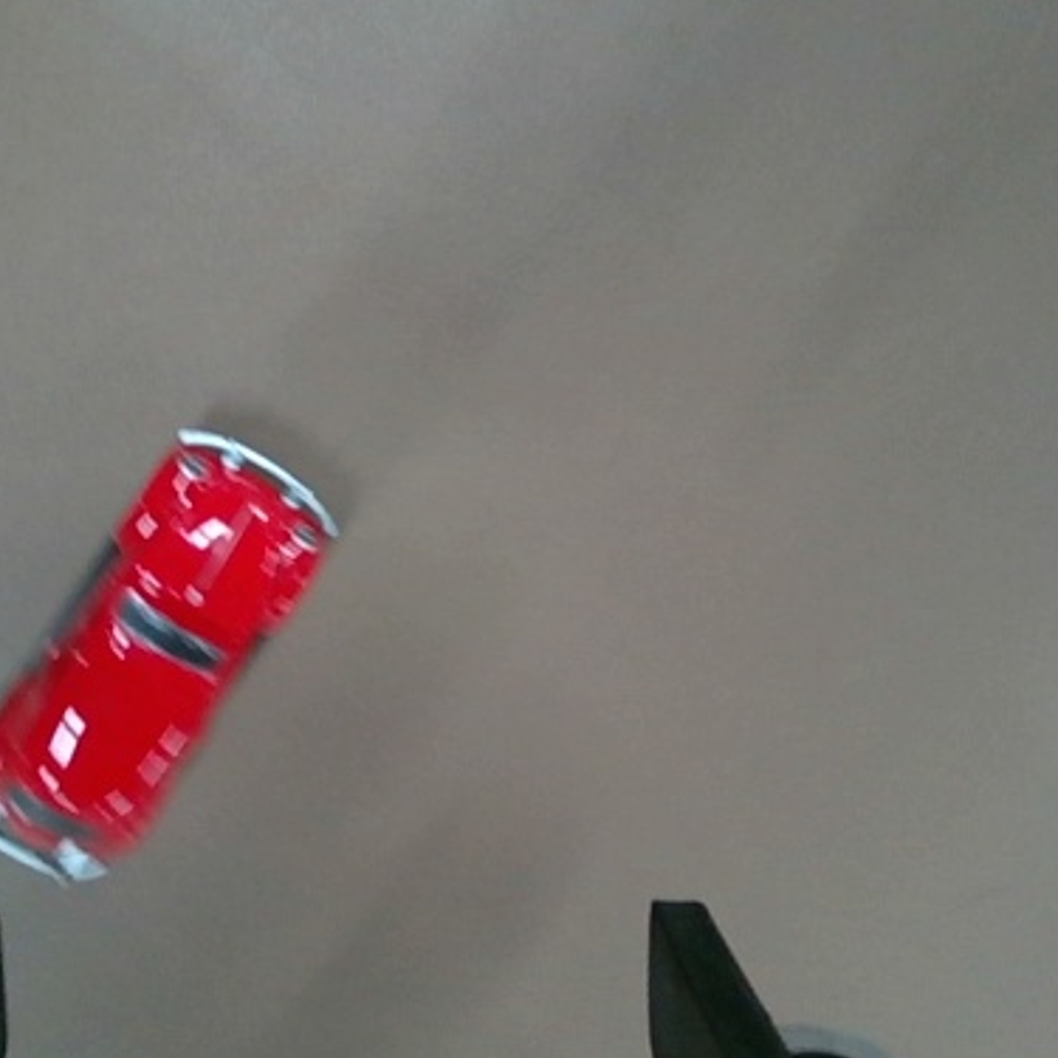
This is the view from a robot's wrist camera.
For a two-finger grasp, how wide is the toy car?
41 mm
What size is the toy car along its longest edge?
114 mm
